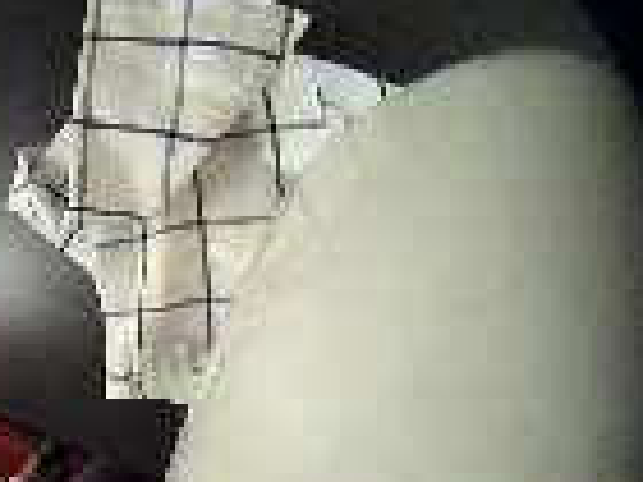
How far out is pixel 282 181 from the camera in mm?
244

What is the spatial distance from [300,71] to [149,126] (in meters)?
0.105

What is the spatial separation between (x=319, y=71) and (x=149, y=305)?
0.642 feet

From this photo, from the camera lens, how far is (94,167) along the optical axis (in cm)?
19.0

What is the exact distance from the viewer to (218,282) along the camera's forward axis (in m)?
0.252

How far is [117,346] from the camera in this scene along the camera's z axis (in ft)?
0.792

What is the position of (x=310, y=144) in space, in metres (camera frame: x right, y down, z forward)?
(-0.004, -0.059, 0.243)

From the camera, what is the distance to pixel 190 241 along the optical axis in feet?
0.794

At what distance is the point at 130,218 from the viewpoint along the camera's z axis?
8.20 inches

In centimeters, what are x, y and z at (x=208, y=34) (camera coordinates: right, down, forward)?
(-4.5, -11.4, 18.8)

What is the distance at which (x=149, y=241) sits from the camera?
0.234 m

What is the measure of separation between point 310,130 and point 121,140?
0.115 meters

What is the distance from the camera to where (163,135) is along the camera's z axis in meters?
0.195

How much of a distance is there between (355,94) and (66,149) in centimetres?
20.2

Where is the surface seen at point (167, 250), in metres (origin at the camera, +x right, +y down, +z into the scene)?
(-0.101, 0.004, 0.235)

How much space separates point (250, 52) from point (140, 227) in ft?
0.464

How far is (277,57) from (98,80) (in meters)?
0.102

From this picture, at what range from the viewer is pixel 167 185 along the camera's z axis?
0.204 metres
